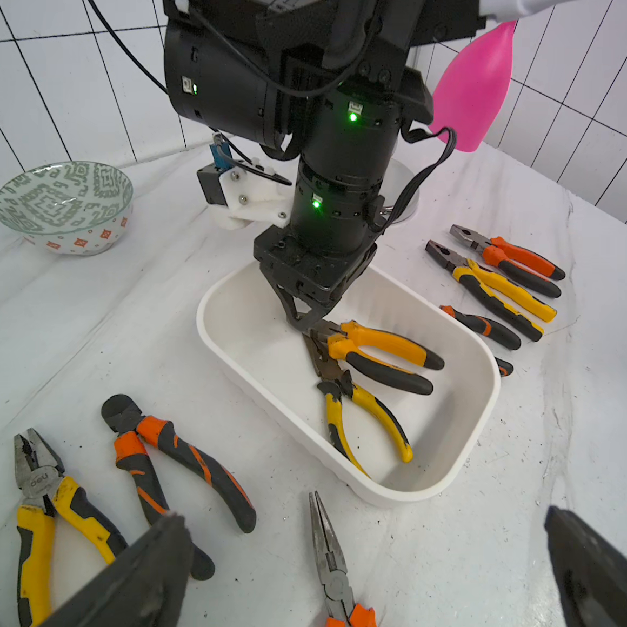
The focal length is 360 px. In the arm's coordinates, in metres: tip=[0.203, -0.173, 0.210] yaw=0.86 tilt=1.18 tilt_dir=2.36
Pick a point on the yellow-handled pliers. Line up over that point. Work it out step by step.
Yellow-handled pliers: pixel (53, 493)
Where the gripper would land: (312, 601)
Gap right in the picture ≈ -0.180 m
Gap up in the picture ≈ 0.052 m
Picture right, in the arm's axes = (cos(yaw), sin(yaw)) = (cos(0.86), sin(0.86)) = (0.652, 0.758)
Picture up, in the arm's axes = (-sin(yaw), cos(yaw)) = (-0.758, 0.652)
Move = gap right * picture right + gap up * picture up = -0.180 * (0.652, 0.758) + 0.052 * (-0.758, 0.652) = (-0.157, -0.103) m
Target = tip + move = (0.203, -0.173) + (-0.157, -0.103) = (0.046, -0.276) m
Length of the move = sqrt((-0.157)^2 + (-0.103)^2) = 0.188 m
Already lined up (within 0.02 m)? 0.188 >= 0.02, so no
